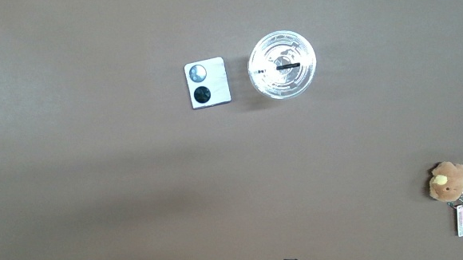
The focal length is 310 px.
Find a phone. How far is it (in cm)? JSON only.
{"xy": [208, 84], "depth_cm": 58.8}
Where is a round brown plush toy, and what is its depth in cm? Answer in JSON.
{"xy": [446, 181], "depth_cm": 58.8}
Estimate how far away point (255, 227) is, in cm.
64.0
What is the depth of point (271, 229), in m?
0.640
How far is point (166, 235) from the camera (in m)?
0.647
